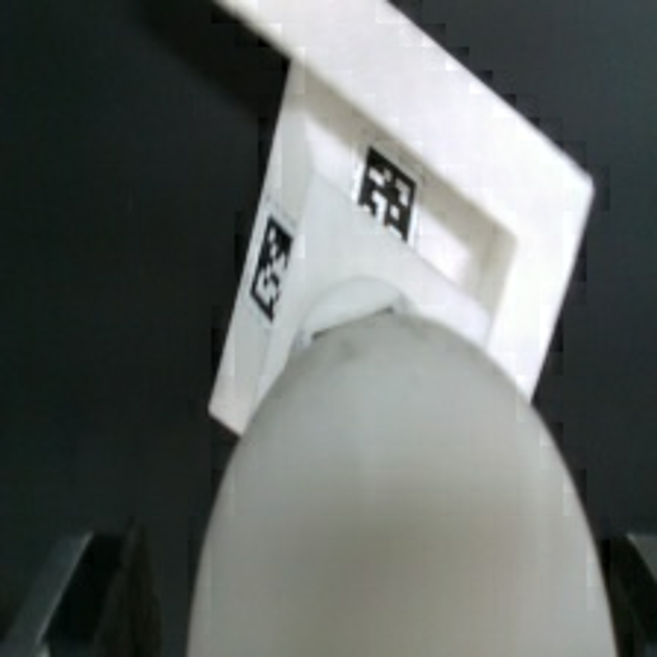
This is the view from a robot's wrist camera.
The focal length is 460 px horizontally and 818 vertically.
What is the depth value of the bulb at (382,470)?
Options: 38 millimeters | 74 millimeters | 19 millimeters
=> 74 millimeters
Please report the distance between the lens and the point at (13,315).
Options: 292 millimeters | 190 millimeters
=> 190 millimeters
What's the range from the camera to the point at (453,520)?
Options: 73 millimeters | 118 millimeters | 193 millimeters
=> 73 millimeters
